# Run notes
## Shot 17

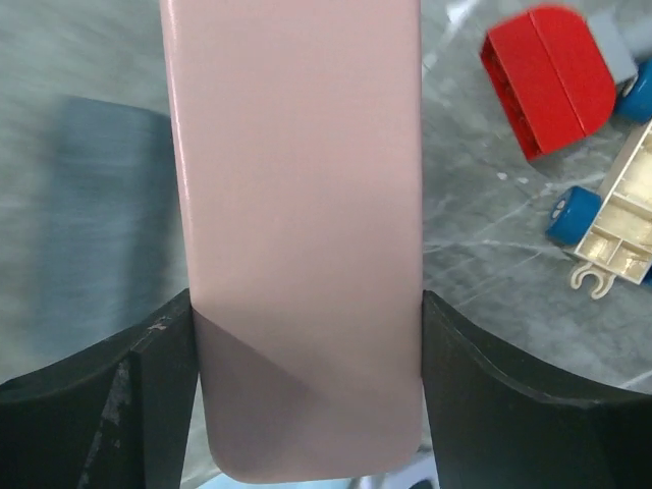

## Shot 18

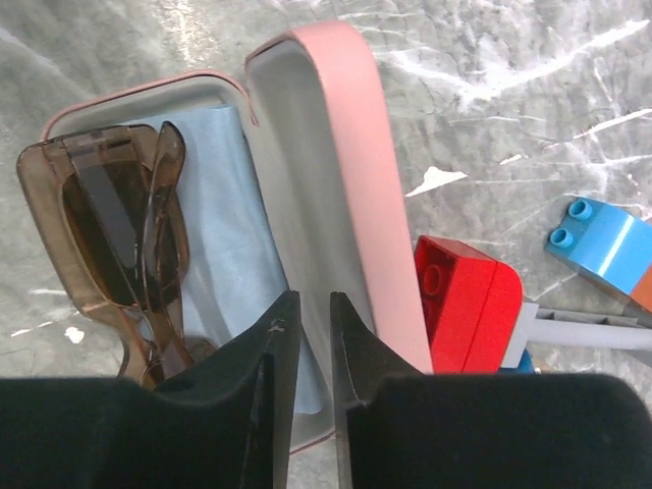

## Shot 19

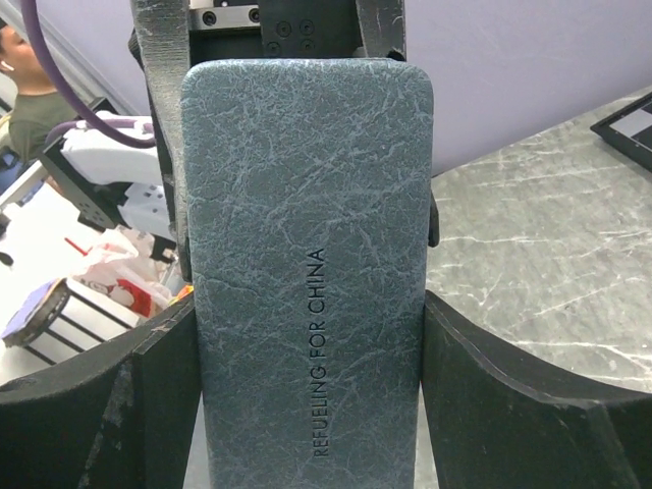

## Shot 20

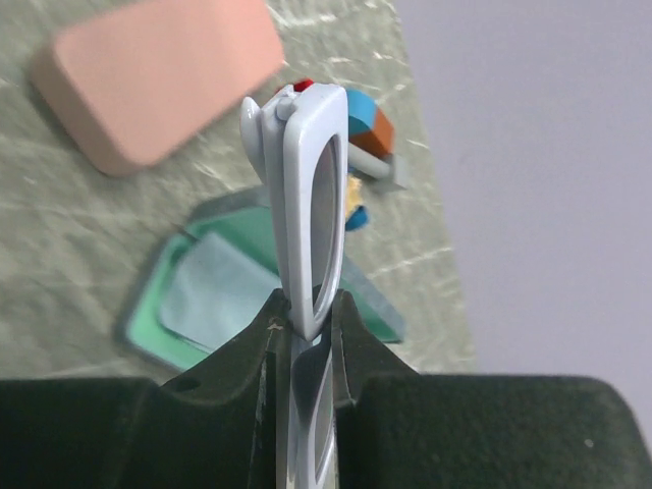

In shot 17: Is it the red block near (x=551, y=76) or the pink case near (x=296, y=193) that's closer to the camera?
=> pink case
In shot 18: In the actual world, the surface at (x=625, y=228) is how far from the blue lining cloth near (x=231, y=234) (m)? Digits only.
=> 0.178
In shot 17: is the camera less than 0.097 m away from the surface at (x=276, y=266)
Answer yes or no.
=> no
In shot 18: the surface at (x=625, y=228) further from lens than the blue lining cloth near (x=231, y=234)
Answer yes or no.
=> yes
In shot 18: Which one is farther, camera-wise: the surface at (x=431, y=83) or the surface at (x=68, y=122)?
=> surface at (x=431, y=83)
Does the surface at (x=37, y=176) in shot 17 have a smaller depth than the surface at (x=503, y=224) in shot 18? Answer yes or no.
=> no
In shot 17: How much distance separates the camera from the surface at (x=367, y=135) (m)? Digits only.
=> 0.118
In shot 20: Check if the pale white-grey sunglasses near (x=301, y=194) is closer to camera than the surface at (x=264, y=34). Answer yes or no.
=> yes
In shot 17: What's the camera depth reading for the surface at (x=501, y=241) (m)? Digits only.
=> 0.235
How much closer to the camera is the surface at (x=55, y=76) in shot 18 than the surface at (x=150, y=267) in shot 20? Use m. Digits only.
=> 0.097
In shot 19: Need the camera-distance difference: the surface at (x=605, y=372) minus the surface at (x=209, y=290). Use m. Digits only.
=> 0.239
